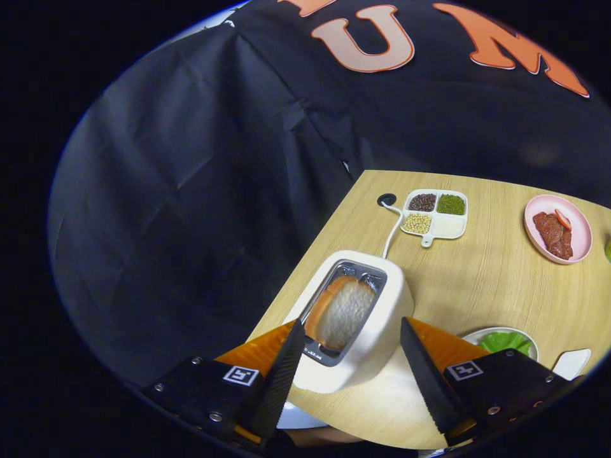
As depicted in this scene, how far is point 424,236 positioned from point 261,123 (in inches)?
29.04

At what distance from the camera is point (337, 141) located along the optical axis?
2.753 ft

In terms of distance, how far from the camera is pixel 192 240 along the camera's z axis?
705mm

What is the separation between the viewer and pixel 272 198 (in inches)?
34.56

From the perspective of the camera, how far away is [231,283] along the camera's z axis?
822mm

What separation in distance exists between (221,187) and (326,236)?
0.454m

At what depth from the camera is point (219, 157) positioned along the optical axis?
0.693 metres

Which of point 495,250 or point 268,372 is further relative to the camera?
point 495,250

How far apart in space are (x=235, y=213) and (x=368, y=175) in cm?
52.1

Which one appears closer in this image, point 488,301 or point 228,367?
point 228,367

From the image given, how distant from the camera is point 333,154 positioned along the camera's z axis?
0.904 m

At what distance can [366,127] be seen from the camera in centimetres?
70.6

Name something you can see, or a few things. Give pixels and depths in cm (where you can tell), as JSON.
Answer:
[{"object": "white plate", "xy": [478, 334], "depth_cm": 20.3}, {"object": "pink plate", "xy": [578, 222]}, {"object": "white divided dish", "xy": [456, 226], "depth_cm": 36.7}, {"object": "white toaster", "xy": [376, 330], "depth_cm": 19.0}, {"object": "wooden table", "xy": [497, 286], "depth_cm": 24.6}, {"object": "cable", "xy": [393, 232]}]

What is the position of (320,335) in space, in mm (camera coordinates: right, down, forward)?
(10, 122, 184)

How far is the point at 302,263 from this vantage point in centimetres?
55.6

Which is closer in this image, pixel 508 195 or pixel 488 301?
pixel 488 301

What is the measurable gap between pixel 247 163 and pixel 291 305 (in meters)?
0.604

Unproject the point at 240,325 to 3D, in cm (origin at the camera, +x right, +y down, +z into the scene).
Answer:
(-32.9, 50.5, 85.7)
